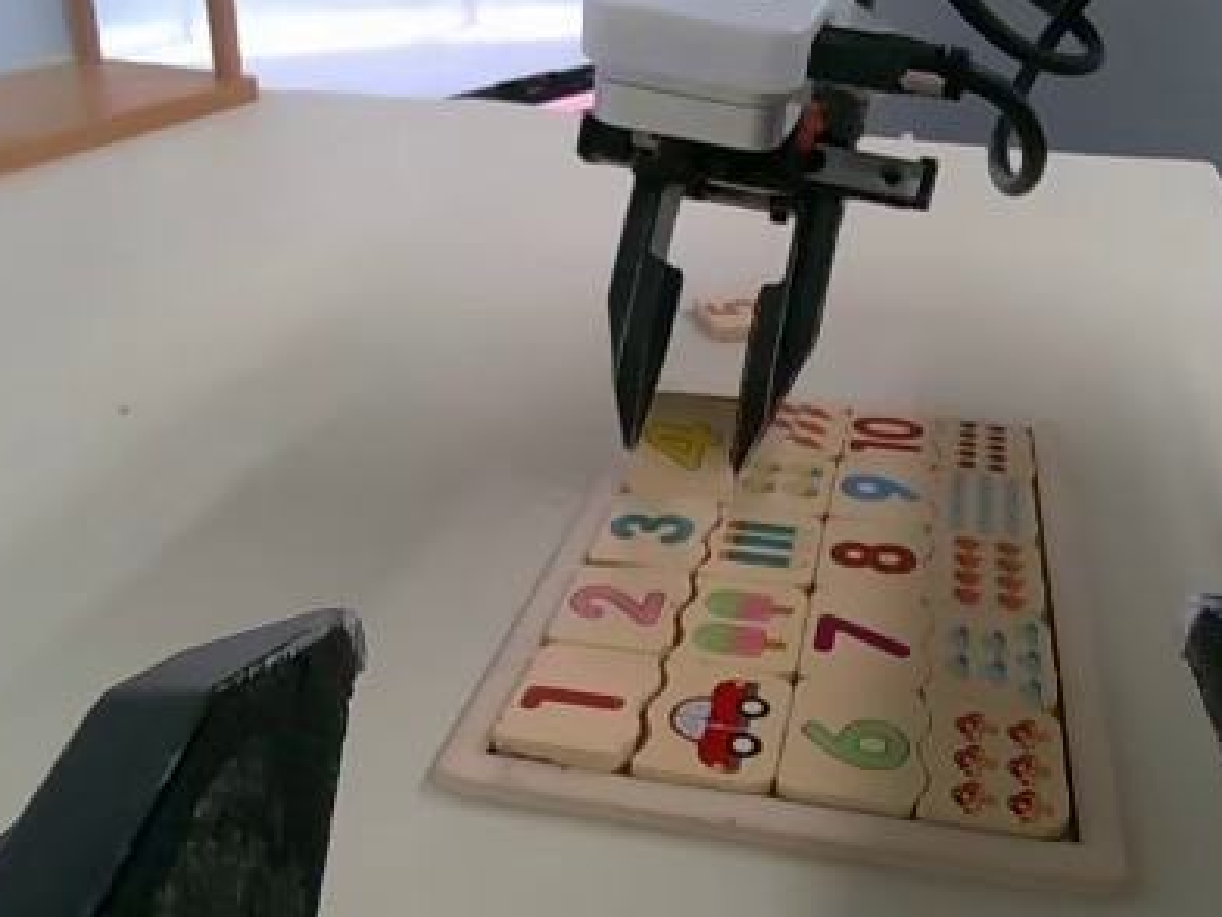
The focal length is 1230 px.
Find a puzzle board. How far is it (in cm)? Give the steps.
Position in the image: (830, 650)
Edges: (536, 589), (1092, 664)
Span in the image = √((1092 − 536)² + (664 − 589)²) = 561 px
Real span ≈ 12.9 cm
Distance = focal length × real span ÷ span in the image = 1230 × 12.9 ÷ 561 = 28.3 cm
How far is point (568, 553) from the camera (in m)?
0.309
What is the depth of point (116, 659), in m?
0.270
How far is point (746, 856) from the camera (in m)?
0.225
